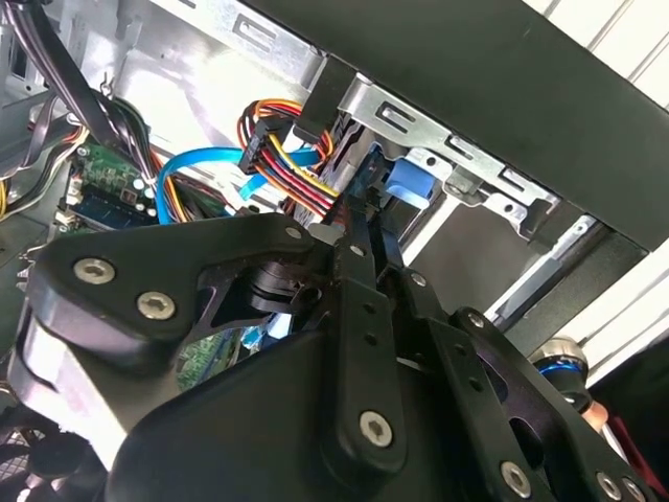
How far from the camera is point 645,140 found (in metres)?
0.124

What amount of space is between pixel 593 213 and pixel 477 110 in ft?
0.182

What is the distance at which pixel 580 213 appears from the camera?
0.140m

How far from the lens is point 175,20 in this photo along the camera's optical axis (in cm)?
26.0

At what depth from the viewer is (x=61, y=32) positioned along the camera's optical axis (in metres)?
0.212

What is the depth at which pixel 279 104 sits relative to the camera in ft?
0.554

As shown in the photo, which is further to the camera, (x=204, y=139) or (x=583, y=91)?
(x=204, y=139)

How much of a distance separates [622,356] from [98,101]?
1.625 ft

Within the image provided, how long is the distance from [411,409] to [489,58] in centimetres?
9.3

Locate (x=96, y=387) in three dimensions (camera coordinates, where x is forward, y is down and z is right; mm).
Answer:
(62, 21, -36)

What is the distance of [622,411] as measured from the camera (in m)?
0.724

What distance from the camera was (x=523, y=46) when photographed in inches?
4.32

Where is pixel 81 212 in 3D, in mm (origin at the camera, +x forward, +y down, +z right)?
(283, -25, -173)

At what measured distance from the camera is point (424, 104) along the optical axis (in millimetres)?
119

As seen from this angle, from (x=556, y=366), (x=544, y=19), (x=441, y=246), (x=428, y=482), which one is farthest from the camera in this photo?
(x=556, y=366)

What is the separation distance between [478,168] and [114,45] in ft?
0.645

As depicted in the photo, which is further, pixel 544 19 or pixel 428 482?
pixel 544 19

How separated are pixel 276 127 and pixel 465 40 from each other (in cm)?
6.7

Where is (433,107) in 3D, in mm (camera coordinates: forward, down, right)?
(119, -41, 29)

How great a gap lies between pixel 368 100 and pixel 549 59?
0.050 m

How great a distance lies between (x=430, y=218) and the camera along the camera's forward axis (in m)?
0.161

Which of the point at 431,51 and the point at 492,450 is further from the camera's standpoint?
the point at 431,51

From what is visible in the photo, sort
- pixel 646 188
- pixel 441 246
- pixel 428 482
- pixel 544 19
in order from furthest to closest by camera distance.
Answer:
pixel 441 246, pixel 646 188, pixel 544 19, pixel 428 482
